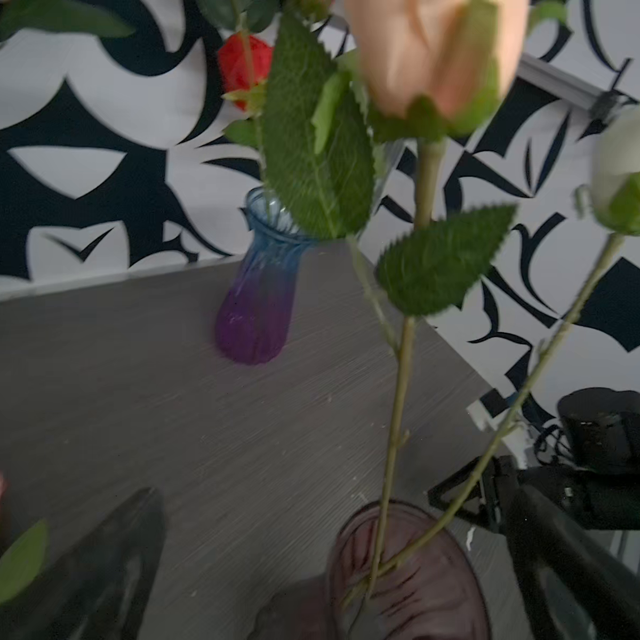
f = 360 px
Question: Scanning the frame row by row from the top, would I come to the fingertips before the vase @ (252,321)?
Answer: no

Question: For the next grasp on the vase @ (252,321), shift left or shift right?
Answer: left

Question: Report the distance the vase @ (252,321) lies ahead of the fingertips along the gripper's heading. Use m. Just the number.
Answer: 0.361

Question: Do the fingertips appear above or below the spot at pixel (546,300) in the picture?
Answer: below

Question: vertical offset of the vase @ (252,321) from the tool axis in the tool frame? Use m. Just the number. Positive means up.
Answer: -0.144

